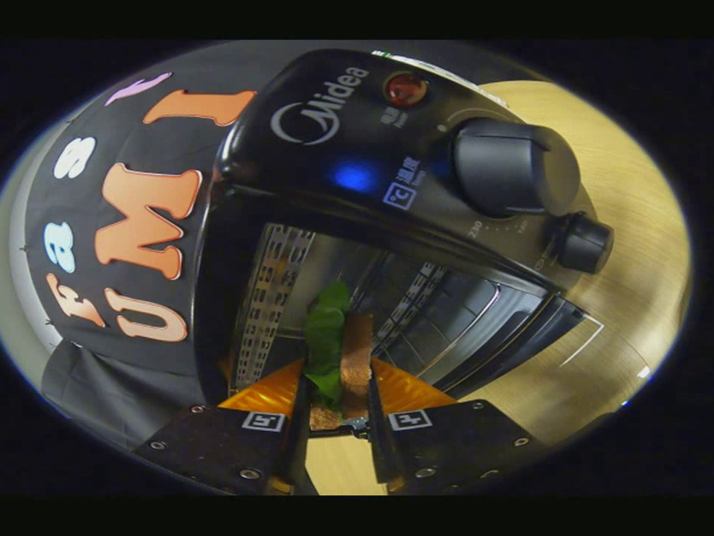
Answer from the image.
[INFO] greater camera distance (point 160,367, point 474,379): point 160,367
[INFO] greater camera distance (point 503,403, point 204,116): point 204,116
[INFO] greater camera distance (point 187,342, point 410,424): point 187,342
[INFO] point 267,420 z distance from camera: 6.3 cm
